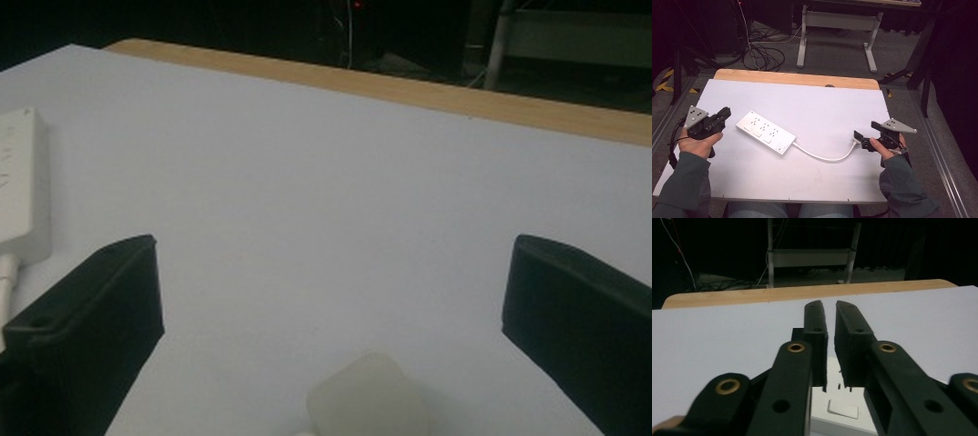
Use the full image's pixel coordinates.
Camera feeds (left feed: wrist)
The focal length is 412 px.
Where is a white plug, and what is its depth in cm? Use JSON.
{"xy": [369, 406], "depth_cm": 15.0}
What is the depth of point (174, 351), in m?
0.203
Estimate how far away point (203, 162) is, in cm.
33.8
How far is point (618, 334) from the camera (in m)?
0.069
